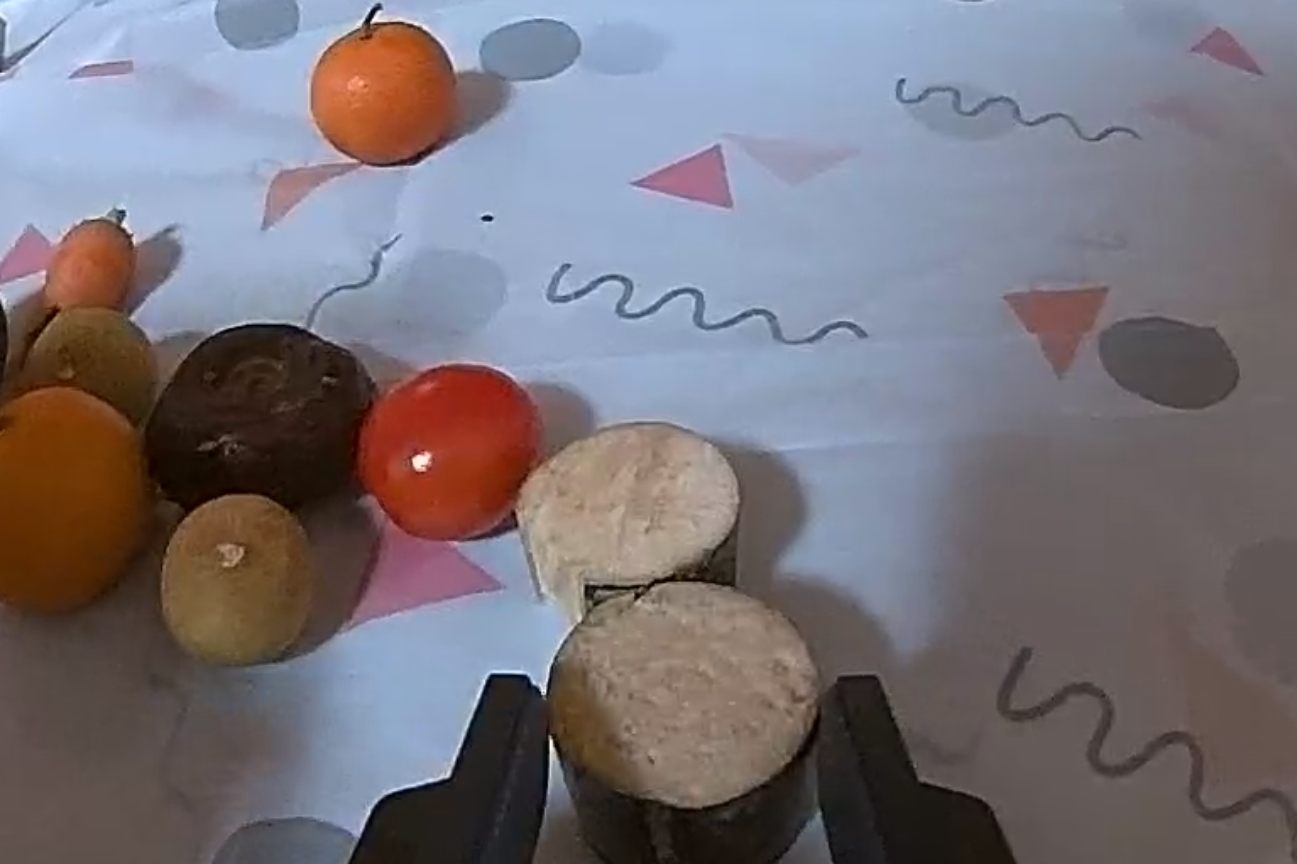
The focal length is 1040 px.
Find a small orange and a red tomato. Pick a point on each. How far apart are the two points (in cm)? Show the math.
Small orange: at (48, 501), depth: about 15.2 cm
Red tomato: at (452, 440), depth: about 16.6 cm
Difference in the image plane: about 7.0 cm
Depth difference = 16.6 - 15.2 = 1.4 cm
Total distance = sqrt(difference in the image plane^2 + depth difference^2) = sqrt(7.0^2 + 1.4^2) = 7.1 cm
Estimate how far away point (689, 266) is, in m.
0.227
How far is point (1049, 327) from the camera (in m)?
0.206
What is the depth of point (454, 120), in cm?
27.6
